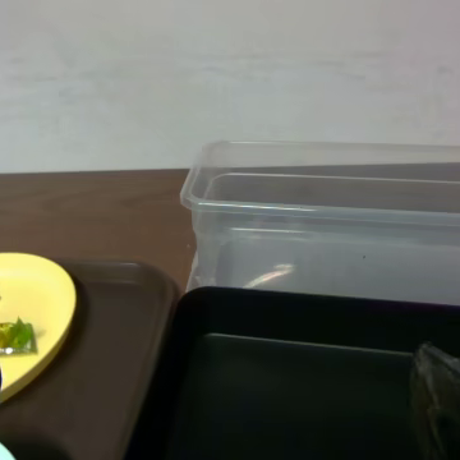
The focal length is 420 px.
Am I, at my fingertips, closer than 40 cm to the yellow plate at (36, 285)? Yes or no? yes
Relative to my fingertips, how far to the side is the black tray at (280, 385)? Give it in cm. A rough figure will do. 6 cm right, more or less.
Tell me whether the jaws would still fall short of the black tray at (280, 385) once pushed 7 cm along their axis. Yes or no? yes
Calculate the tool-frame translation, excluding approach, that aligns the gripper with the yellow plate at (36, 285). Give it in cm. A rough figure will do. Move the gripper 15 cm left and 13 cm down.
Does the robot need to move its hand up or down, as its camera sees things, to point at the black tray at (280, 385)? It's down.
